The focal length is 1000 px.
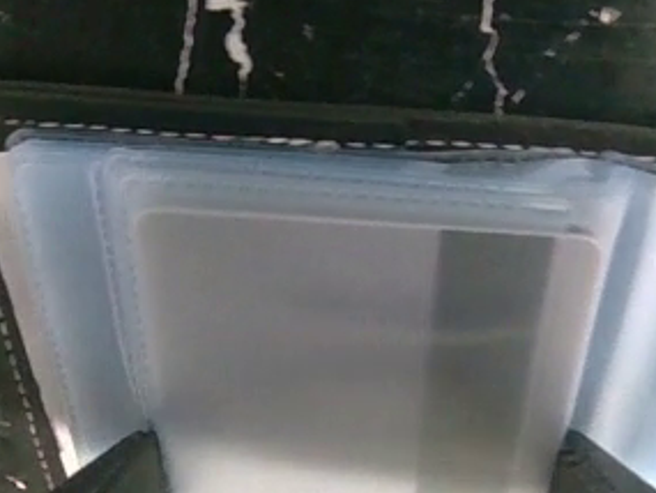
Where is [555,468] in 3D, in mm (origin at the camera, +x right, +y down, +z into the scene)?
(33, 32, 141)

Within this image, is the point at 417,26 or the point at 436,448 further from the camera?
the point at 436,448

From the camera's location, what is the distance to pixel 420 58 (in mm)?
113

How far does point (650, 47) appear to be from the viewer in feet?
0.358

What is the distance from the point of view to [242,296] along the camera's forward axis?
126mm

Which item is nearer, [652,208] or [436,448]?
[652,208]

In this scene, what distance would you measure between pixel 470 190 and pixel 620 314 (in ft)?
0.090

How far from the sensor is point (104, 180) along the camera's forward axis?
0.402 ft

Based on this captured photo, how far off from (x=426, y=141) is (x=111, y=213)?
3.9cm

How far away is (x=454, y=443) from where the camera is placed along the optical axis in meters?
0.136

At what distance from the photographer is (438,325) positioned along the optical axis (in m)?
0.125

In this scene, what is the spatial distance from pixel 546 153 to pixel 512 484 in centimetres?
5.1

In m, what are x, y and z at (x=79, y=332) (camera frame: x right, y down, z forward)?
(-0.034, 0.012, 0.139)

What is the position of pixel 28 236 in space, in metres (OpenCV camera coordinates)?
(-0.038, -0.001, 0.131)

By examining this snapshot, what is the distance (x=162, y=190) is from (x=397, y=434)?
4.7 centimetres

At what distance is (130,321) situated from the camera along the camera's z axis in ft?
0.436

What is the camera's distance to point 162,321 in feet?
0.426

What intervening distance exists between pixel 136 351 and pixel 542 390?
0.054 metres

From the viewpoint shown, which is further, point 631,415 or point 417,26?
point 631,415

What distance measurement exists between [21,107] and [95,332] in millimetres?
33

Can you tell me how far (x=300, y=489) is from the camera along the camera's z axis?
145mm
